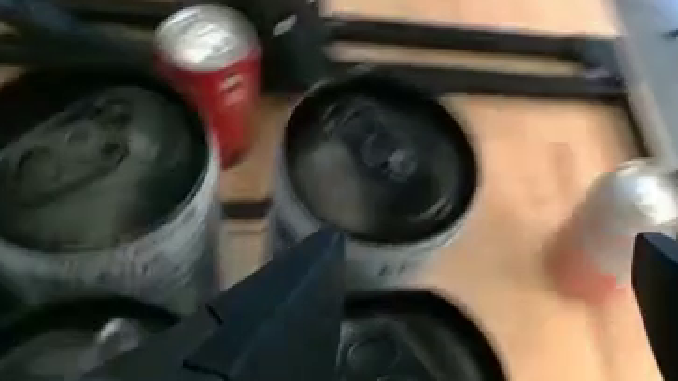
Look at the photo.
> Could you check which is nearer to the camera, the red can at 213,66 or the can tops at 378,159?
The can tops.
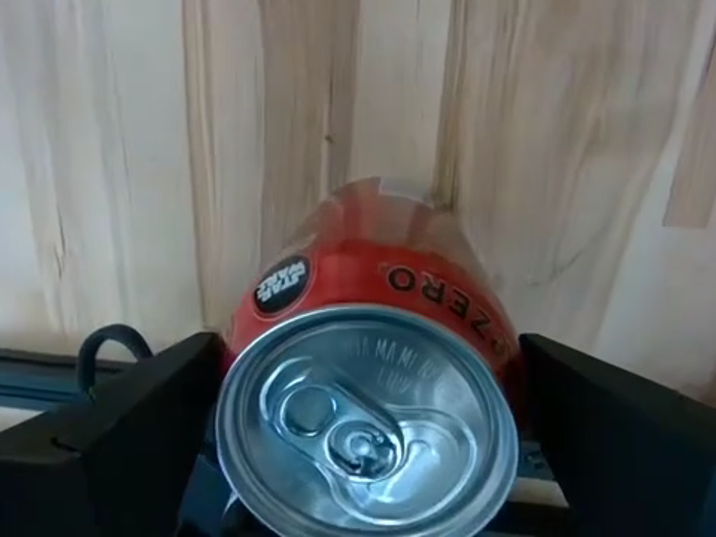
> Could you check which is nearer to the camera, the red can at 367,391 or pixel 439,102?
The red can at 367,391.
